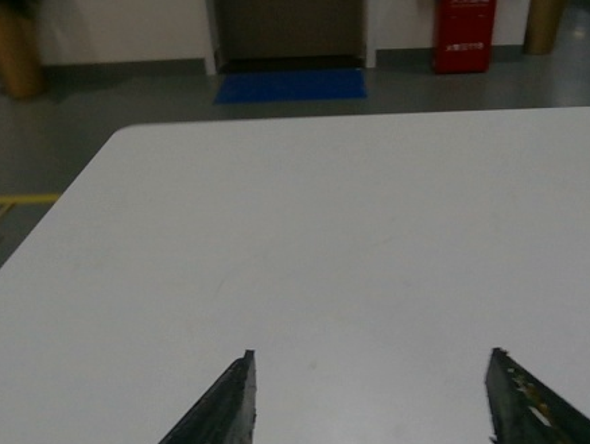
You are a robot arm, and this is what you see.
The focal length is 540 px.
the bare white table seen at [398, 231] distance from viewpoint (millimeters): 485
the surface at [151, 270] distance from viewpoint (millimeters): 451
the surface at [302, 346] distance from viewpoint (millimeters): 361
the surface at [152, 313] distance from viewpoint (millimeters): 402
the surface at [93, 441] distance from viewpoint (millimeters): 303
